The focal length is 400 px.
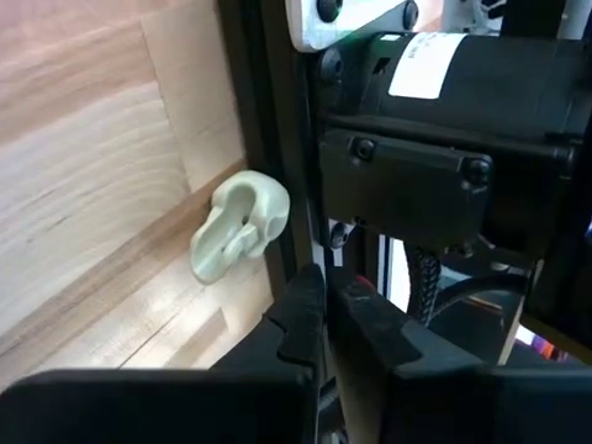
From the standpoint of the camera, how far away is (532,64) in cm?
8.5

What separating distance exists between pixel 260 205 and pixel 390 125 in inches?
1.49

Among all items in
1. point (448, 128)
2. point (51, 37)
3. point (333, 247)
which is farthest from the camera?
point (333, 247)

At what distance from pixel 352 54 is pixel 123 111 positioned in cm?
5.9

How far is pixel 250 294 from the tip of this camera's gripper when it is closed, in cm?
4.0

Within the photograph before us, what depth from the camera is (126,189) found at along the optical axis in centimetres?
8.6

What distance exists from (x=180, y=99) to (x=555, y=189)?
8.5 centimetres

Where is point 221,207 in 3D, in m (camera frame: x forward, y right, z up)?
(0.104, -0.019, 0.004)

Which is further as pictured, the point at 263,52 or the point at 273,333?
the point at 263,52

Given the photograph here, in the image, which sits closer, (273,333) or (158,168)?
(273,333)

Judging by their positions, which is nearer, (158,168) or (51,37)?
(51,37)

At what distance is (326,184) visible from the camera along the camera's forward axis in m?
0.115

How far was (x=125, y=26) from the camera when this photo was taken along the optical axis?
0.249 feet

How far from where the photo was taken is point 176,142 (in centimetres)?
9.4

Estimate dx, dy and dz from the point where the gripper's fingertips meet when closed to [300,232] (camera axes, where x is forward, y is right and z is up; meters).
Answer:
(0.015, -0.008, 0.015)

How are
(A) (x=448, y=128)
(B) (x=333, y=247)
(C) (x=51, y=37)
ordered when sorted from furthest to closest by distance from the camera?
(B) (x=333, y=247) > (A) (x=448, y=128) > (C) (x=51, y=37)

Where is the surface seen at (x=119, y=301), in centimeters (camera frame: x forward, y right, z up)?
(9.3, -4.1, -1.9)

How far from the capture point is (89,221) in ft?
0.266

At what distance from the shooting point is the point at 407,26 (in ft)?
0.331

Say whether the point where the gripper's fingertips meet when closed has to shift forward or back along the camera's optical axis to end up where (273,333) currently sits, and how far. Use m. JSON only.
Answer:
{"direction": "back", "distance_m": 0.042}

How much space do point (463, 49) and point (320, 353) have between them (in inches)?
2.98

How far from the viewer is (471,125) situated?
85mm

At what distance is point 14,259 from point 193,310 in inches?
2.09

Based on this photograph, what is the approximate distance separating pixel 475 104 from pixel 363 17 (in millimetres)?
38

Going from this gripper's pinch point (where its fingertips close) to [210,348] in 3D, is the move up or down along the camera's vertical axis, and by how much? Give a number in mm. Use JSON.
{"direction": "down", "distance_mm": 23}

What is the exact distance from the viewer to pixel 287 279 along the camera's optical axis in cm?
14.5

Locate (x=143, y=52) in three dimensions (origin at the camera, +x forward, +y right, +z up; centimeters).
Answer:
(8.1, -3.1, 3.5)
